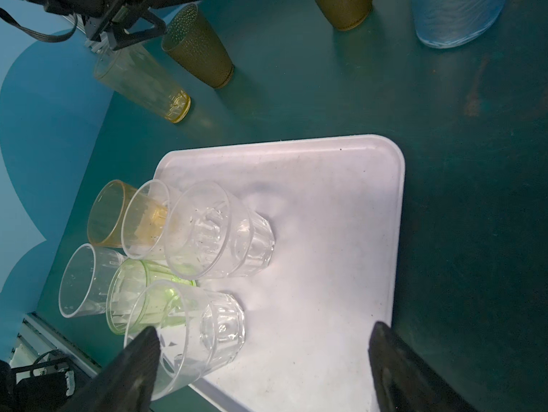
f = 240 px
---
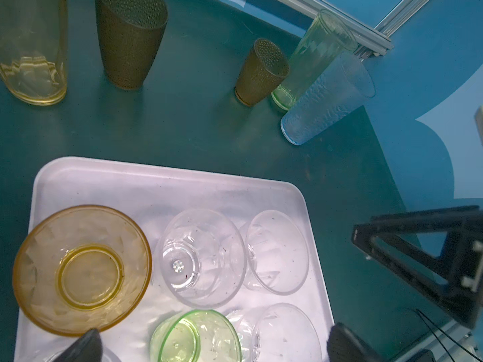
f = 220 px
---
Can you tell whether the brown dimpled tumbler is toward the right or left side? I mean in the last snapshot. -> Left
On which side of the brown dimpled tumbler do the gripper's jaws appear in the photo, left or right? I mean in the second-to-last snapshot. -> Right
